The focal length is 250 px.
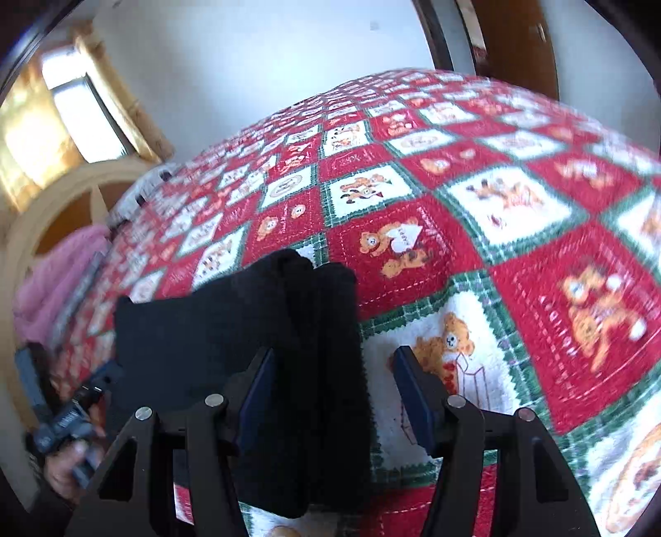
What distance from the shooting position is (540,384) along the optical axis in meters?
0.08

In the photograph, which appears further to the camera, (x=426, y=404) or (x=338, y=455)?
(x=338, y=455)

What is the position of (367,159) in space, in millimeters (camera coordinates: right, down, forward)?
(45, -158, 292)

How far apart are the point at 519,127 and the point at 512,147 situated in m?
0.09

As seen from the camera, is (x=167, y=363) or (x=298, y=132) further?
(x=298, y=132)

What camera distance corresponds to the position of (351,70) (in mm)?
1588

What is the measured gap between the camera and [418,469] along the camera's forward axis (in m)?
0.09

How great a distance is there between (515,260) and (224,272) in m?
0.26

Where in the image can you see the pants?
(255, 330)

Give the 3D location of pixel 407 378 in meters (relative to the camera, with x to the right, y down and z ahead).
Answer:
(0.029, 0.036, 0.091)

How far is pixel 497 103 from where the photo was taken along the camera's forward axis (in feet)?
1.05

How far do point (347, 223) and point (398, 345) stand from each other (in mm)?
121

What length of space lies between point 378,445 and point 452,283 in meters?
0.09

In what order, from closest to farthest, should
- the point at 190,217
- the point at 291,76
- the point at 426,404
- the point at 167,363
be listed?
1. the point at 426,404
2. the point at 167,363
3. the point at 190,217
4. the point at 291,76

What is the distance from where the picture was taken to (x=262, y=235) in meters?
0.27

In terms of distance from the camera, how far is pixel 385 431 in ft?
0.35

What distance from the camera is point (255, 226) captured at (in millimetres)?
293

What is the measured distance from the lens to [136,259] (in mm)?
457
